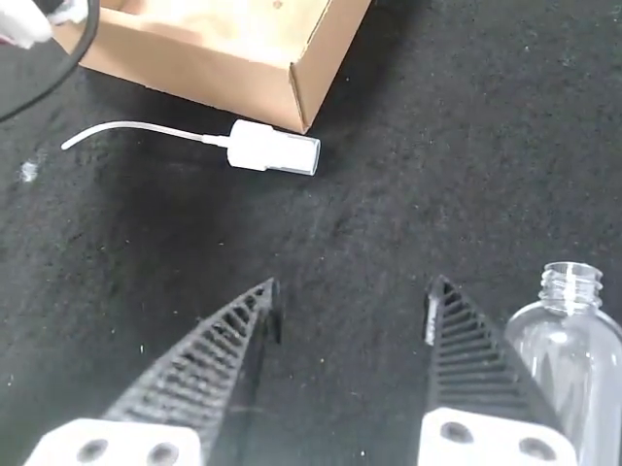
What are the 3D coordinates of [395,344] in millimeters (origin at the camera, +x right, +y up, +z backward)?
(39, -49, -188)

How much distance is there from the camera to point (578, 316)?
0.498ft

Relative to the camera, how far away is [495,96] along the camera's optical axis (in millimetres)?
219

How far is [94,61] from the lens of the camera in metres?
0.25

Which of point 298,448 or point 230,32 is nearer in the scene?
point 298,448

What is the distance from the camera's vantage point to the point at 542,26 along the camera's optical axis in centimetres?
22.9

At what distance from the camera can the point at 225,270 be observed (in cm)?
20.6

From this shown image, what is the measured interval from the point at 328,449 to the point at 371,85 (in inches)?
6.82

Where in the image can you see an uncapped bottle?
(569, 335)

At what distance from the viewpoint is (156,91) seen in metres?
0.24

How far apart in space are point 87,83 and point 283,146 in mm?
127

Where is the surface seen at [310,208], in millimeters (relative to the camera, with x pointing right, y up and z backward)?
(3, 10, -211)

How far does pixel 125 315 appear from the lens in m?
0.20

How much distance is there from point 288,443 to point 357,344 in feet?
0.16

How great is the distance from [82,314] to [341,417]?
12.8 cm

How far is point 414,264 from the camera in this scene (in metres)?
0.20
